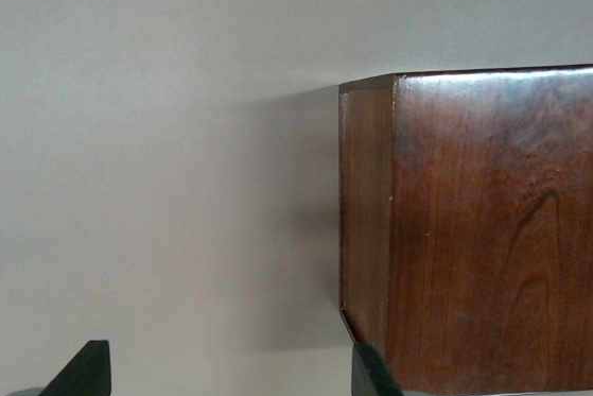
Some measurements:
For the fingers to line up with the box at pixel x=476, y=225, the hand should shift 0.225 m right.
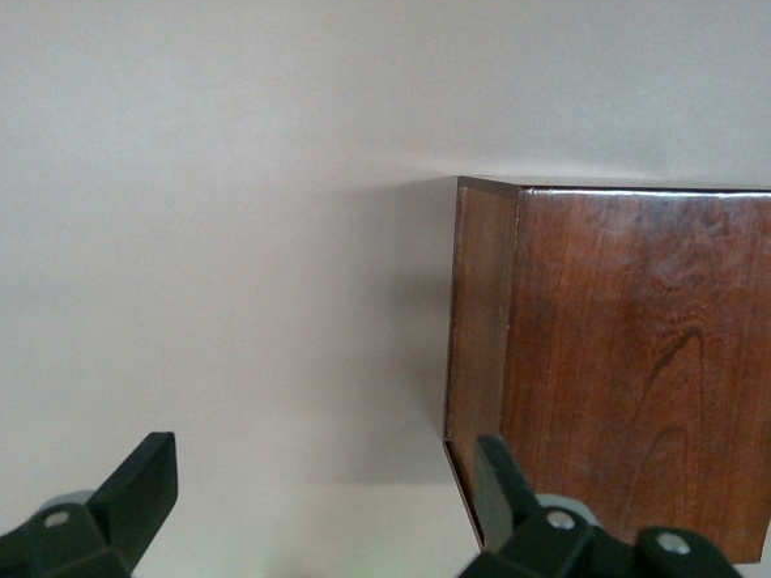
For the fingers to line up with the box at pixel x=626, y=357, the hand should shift 0.235 m right.
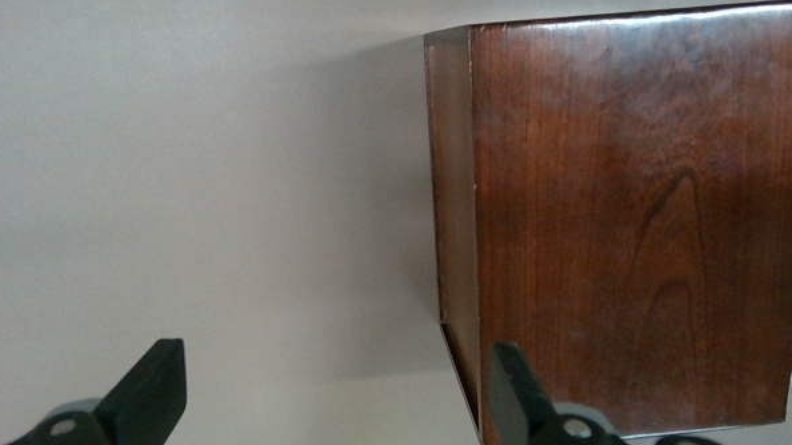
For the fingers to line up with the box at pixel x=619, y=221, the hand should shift 0.197 m right.
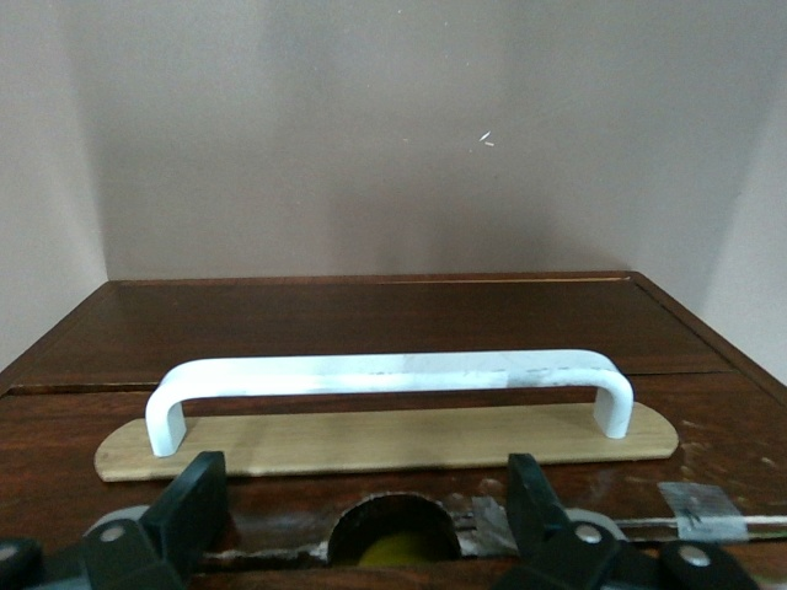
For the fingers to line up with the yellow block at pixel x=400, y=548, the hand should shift 0.011 m right.
